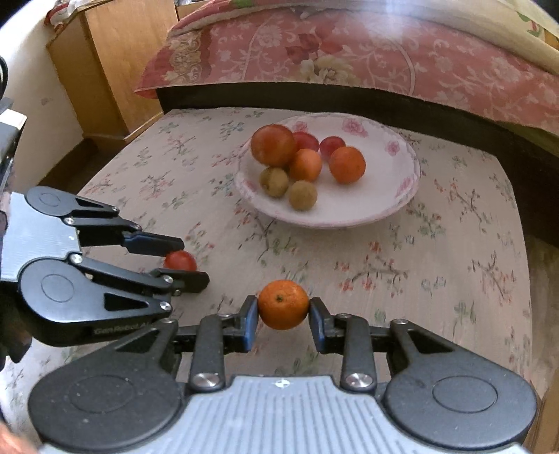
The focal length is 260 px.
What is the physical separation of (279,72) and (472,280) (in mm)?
356

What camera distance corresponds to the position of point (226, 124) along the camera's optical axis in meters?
0.371

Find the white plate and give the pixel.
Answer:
(384,206)

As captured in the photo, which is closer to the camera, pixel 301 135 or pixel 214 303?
pixel 214 303

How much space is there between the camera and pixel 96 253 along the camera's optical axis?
246mm

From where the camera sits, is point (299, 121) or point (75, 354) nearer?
point (75, 354)

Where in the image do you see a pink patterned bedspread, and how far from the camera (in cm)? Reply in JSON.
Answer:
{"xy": [349, 52], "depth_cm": 26.5}

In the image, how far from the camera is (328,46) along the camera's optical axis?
10.64 inches

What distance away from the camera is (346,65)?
27.7cm

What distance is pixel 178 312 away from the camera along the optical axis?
199 millimetres

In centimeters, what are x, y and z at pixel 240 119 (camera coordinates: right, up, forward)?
(-6.6, 19.4, 37.6)

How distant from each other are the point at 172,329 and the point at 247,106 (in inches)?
15.73

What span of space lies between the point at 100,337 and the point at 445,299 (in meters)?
0.229

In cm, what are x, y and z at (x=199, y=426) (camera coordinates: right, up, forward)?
(-1.7, -3.8, 4.1)

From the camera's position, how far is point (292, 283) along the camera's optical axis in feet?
0.467

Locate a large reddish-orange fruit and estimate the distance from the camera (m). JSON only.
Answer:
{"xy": [273, 145], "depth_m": 0.220}

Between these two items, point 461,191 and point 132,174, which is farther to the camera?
point 132,174

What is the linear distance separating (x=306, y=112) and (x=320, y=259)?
25.0cm

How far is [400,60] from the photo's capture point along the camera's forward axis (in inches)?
9.52

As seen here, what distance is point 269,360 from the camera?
169 millimetres
